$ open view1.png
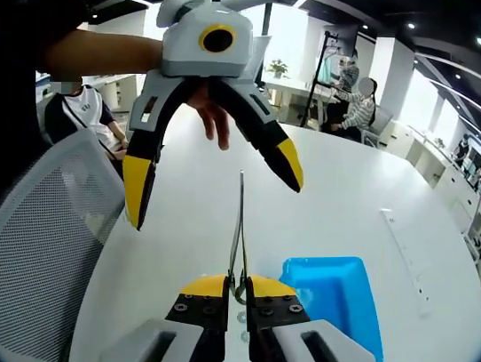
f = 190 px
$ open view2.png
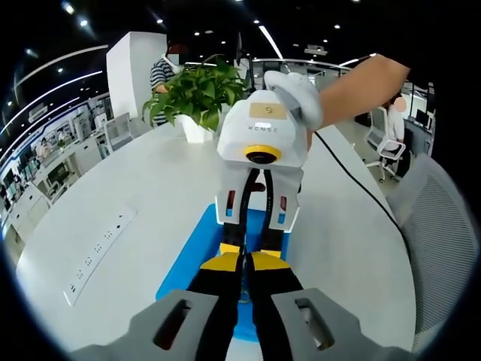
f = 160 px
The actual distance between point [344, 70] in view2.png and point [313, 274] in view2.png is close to 6.5 m.
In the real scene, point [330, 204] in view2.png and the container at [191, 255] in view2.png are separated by 0.3 m, point to point.
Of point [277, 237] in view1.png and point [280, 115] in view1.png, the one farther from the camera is point [280, 115] in view1.png.
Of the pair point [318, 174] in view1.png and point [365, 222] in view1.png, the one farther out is point [318, 174] in view1.png.
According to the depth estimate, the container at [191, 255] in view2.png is 0.2 m from the camera.
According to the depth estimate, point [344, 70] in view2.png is 3.8 m from the camera.
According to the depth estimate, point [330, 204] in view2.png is 0.3 m from the camera.
